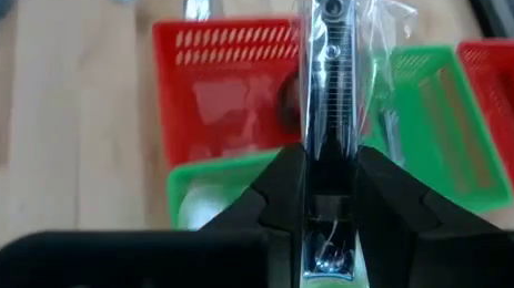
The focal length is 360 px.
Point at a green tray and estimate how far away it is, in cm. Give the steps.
Pixel: (453, 162)
Opposite edges: (402, 148), (480, 115)
Size in the image = √((480 - 402)² + (148 - 115)²) = 85 px
True size ≈ 7.7 cm
Distance = focal length · true size / size in the image = 360 · 7.7 / 85 = 32.6 cm
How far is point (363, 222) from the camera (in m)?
0.086
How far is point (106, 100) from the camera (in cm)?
28.4
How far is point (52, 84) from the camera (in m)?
0.276
